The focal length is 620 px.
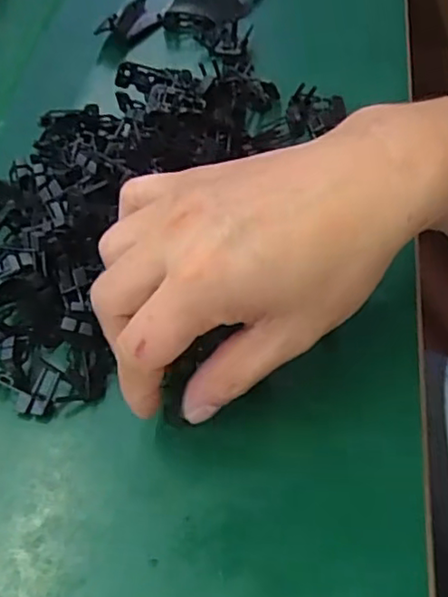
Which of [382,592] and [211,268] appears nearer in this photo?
[211,268]

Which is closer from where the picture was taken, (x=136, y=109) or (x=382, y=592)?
(x=382, y=592)

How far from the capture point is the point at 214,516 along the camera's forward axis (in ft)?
0.976

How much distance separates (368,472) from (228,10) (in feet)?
1.290

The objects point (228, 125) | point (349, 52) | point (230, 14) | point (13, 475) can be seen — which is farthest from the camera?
point (349, 52)

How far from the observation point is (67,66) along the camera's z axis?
489 mm

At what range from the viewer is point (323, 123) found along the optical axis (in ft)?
1.447

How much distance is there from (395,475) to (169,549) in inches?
4.50

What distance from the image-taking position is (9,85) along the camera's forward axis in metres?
0.489

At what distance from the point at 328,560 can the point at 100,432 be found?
12.5 cm

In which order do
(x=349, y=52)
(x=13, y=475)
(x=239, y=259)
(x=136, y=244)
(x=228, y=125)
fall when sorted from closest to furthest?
(x=239, y=259) < (x=136, y=244) < (x=13, y=475) < (x=228, y=125) < (x=349, y=52)

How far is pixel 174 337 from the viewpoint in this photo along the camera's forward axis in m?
0.254

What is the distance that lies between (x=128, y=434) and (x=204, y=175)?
0.136 m

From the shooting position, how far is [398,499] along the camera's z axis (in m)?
0.300

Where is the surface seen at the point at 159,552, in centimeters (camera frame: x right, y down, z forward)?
(-3.0, 11.7, 28.8)

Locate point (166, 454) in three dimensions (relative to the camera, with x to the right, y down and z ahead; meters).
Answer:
(-0.029, 0.078, 0.312)

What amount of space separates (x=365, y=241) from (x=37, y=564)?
20.5 centimetres

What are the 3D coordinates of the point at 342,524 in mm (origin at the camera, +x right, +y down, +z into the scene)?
(55, 106, 296)

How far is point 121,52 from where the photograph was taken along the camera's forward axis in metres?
0.491

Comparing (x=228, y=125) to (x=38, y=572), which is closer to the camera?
(x=38, y=572)

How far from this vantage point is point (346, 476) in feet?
1.016

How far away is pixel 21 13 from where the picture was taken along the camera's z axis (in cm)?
55.8

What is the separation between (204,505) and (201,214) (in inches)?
5.53
